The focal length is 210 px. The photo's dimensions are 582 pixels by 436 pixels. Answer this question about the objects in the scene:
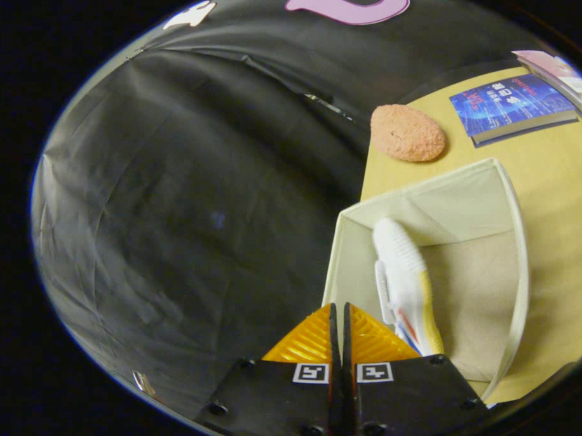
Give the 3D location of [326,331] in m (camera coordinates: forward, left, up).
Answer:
(0.100, -0.016, -0.073)

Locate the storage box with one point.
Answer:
(518,245)

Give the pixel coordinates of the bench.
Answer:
(572, 174)

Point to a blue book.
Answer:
(511,108)

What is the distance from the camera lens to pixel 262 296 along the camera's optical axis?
1.636 ft

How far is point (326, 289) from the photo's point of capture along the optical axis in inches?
8.06

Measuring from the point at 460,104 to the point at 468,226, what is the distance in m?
0.316

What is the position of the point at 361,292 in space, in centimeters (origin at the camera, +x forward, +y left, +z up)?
(21.2, -7.7, -9.8)

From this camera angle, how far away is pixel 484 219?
153 mm

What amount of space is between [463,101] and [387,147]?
21.8 centimetres

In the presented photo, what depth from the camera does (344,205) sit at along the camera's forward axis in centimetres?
61.4

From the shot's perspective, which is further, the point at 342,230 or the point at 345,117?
the point at 345,117

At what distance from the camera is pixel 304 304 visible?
52.5 cm

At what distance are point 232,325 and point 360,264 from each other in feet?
1.366

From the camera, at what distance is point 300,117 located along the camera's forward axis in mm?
588

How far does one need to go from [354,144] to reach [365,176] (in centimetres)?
21.8

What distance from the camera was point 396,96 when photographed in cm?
51.4

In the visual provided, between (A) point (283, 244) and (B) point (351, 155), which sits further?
(B) point (351, 155)

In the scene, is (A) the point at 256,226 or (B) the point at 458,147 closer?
(B) the point at 458,147

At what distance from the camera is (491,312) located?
5.64 inches
